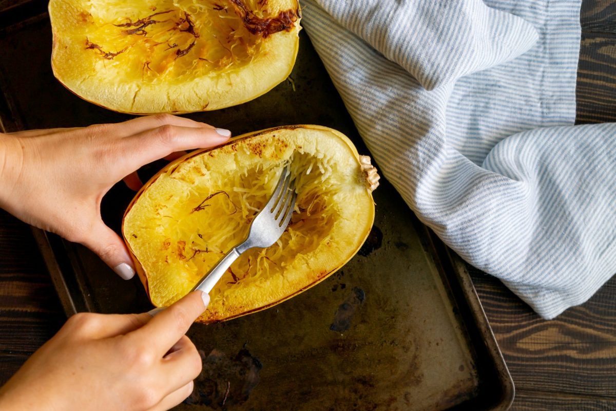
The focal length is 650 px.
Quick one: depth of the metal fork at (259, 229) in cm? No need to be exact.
The estimated depth of the metal fork at (259, 229) from the camera is 52 cm.

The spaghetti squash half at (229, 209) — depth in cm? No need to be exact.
Seen from the camera, the spaghetti squash half at (229, 209) lies at a depth of 55 cm.

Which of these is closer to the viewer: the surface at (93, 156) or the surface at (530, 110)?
Between the surface at (93, 156) and the surface at (530, 110), the one more in the foreground is the surface at (93, 156).

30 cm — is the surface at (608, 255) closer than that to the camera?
No.

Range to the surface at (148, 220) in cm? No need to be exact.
As far as I can tell, the surface at (148, 220) is 50 cm from the camera.

